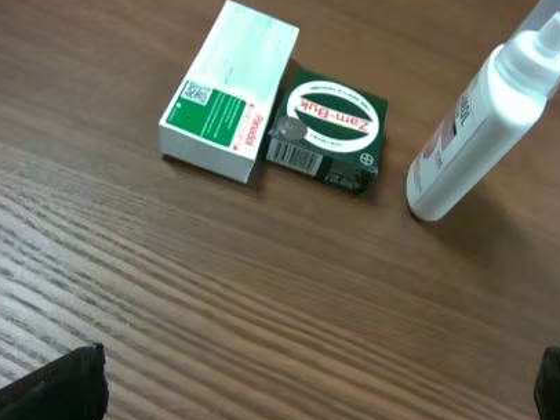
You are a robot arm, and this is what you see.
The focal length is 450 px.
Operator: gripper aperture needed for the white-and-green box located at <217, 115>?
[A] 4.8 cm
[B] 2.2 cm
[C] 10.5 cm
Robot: [A] 4.8 cm
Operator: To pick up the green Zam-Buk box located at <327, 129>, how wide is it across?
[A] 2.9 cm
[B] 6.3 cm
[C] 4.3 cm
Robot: [B] 6.3 cm
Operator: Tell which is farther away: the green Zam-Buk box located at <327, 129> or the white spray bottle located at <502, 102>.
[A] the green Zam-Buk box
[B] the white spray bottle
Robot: [A] the green Zam-Buk box
